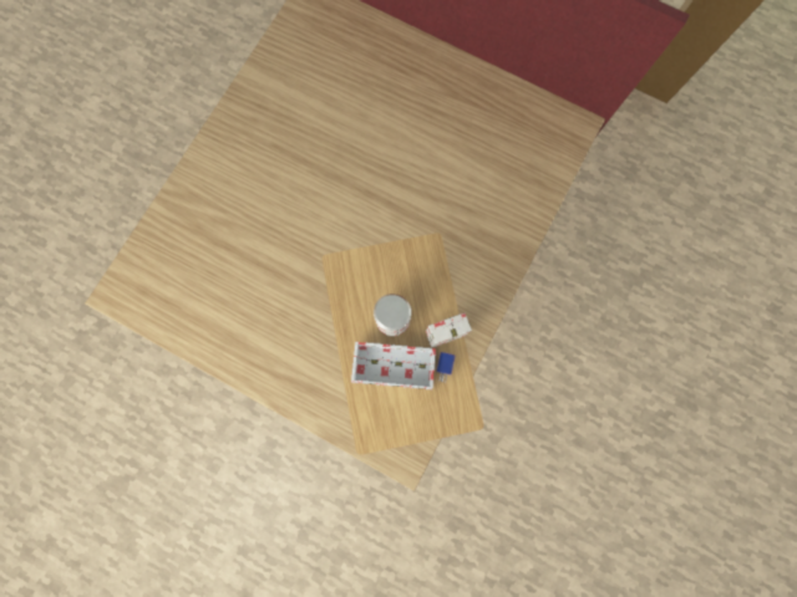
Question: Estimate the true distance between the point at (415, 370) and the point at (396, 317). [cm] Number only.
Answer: 14.9

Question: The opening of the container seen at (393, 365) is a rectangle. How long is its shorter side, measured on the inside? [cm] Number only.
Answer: 7.4

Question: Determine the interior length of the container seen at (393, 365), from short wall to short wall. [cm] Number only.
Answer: 15.7

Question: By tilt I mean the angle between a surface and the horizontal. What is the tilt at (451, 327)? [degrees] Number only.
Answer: 1

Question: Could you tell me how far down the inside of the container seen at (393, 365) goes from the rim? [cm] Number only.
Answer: 4.2

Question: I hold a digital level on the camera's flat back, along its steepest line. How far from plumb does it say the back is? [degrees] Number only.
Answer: 80

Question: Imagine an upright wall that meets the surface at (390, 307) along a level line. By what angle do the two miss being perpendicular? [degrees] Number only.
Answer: 0

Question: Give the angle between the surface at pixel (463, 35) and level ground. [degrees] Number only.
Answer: 90

